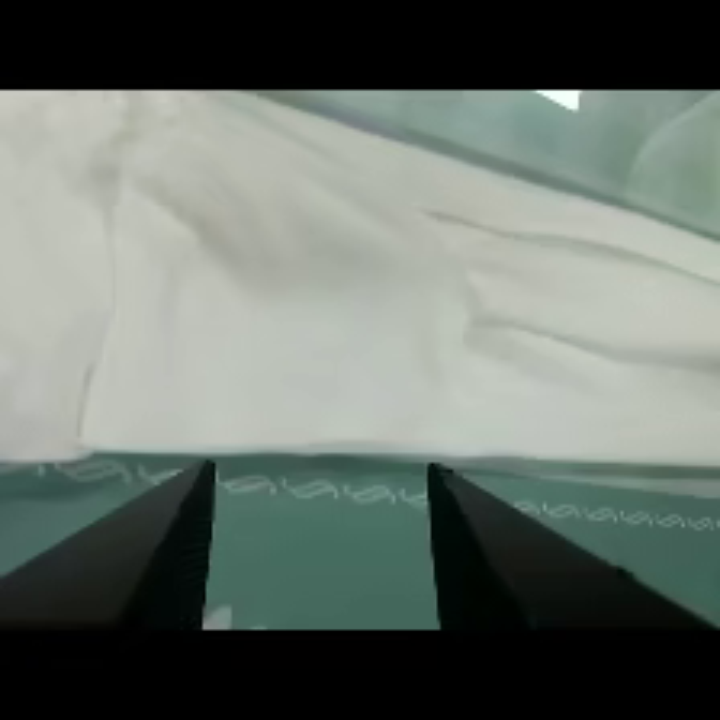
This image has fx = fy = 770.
I wonder if the spot at pixel (81, 252) is further away from the camera than the spot at pixel (525, 155). Reply YES or NO.
Answer: NO
The spot at pixel (454, 438) vs the spot at pixel (24, 188), which is nearer the lens?
Answer: spot at pixel (24, 188)
what depth is the spot at pixel (220, 339) at
(in cm) Digits only.
Answer: 34.5
